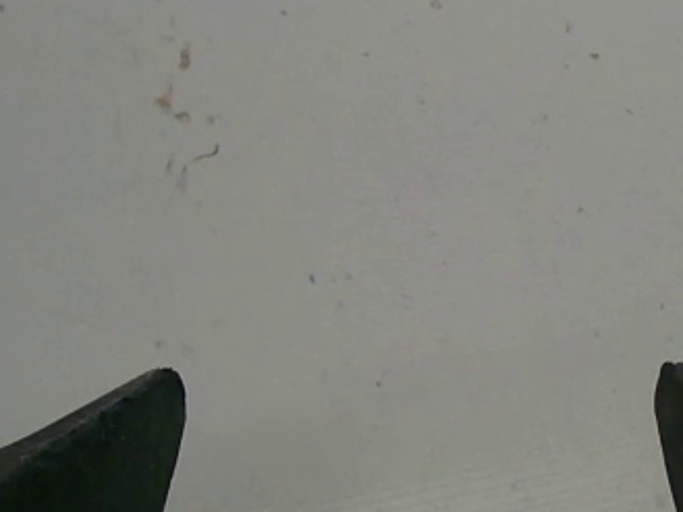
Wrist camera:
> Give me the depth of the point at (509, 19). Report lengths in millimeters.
515 millimeters.
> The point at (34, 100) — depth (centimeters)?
44.7 centimeters.
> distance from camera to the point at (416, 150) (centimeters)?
45.5 centimeters.
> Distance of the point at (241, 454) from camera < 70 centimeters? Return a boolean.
True
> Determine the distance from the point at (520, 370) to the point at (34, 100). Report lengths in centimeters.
28.7 centimeters.
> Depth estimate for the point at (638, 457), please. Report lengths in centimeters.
37.7 centimeters.
